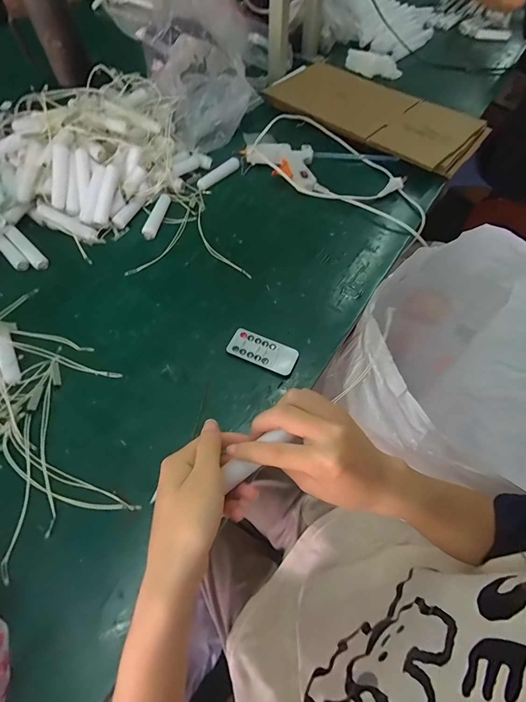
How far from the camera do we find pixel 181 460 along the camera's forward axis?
271mm

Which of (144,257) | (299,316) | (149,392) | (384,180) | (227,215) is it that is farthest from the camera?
(384,180)

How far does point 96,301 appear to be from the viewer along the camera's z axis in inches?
18.46

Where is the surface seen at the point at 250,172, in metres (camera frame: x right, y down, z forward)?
(-0.023, -0.317, 0.617)

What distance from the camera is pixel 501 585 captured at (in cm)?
25.5

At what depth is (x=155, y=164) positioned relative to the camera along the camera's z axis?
1.820ft

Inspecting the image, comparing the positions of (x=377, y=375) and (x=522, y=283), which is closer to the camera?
(x=377, y=375)

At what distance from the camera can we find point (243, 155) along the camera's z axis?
24.75 inches

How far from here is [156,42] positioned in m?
0.678

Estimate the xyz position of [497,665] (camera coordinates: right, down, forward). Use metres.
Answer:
(0.139, 0.187, 0.206)

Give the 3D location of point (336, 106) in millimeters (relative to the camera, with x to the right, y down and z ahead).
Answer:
(171, -572, 813)

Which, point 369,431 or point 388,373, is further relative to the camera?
point 369,431

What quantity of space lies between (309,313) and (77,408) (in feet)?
0.987

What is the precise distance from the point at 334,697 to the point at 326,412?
254 mm

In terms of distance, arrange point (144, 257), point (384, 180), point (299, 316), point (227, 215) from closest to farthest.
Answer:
1. point (299, 316)
2. point (144, 257)
3. point (227, 215)
4. point (384, 180)

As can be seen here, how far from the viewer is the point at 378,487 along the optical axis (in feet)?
0.897

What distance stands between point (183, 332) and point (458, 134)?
72.4 cm

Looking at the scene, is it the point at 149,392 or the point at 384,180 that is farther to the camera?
the point at 384,180

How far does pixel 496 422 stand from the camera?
1.833ft

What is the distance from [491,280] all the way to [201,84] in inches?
25.47

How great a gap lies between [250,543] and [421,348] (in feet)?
1.687

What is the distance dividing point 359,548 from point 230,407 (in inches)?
11.25

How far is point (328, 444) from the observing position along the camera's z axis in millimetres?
249
